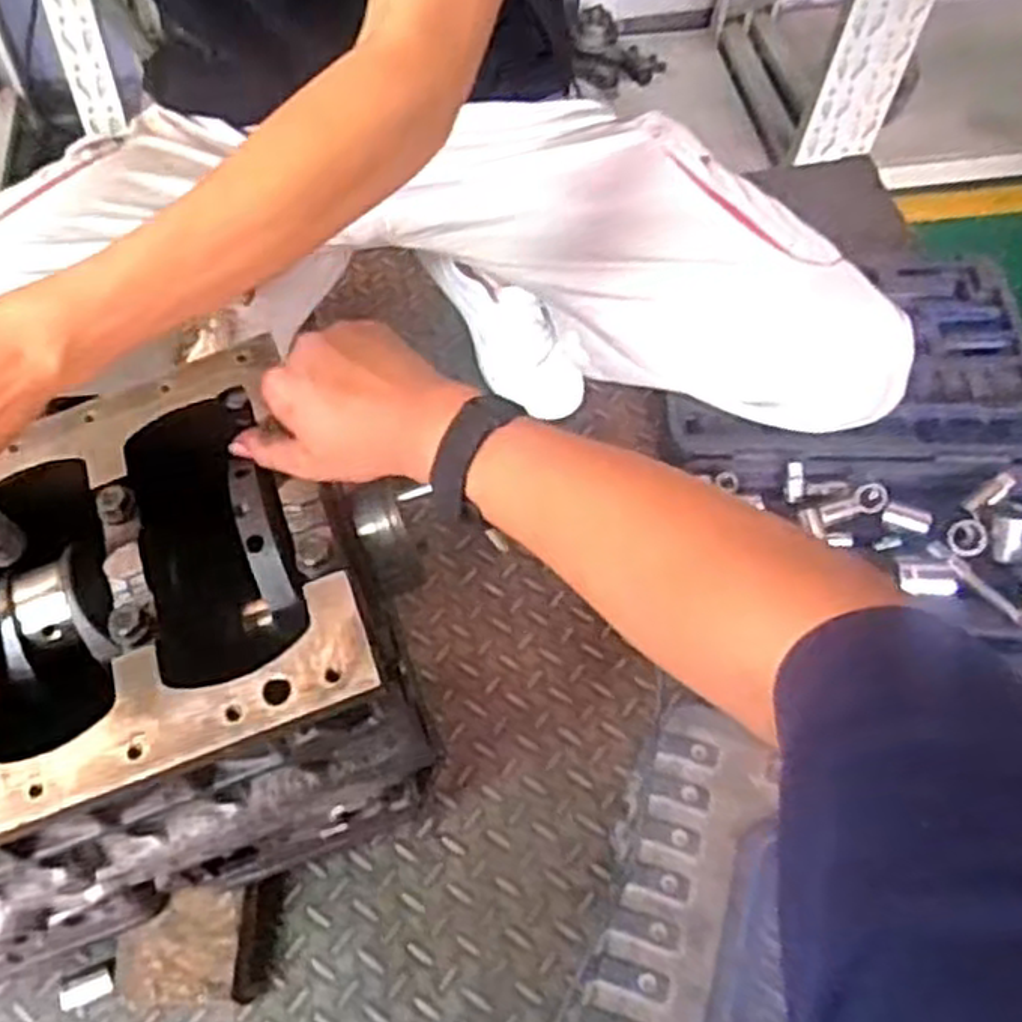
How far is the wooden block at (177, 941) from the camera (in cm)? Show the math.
Edge pixels: (116, 948), (254, 947)
Real size ≈ 11.2 cm
Size in the image = √((254 − 116)² + (948 − 947)²) = 138 px
Focal length ≈ 990 px
Distance = focal length × real size / size in the image = 990 × 11.2 / 138 = 80.3 cm
